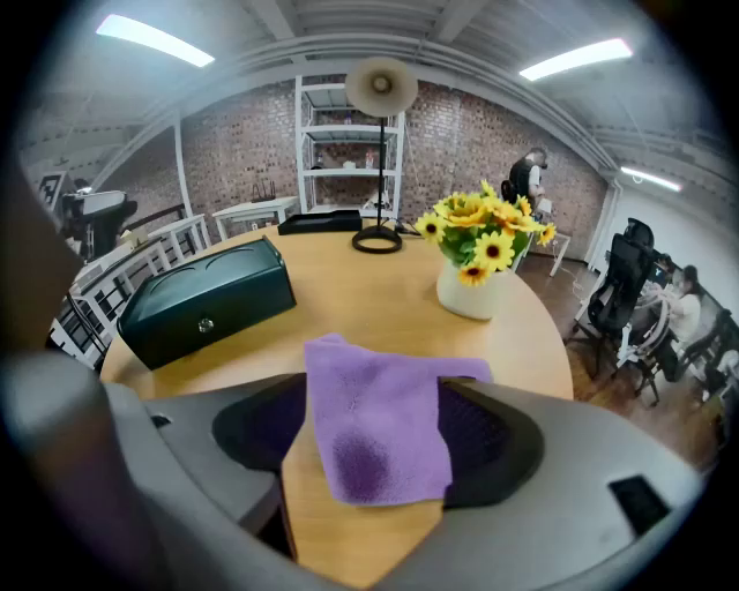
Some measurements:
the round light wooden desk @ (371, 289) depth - 0.303 m.
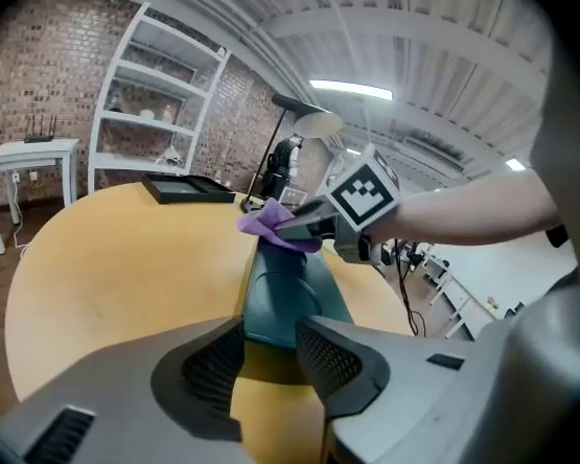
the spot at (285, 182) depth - 2.639 m.
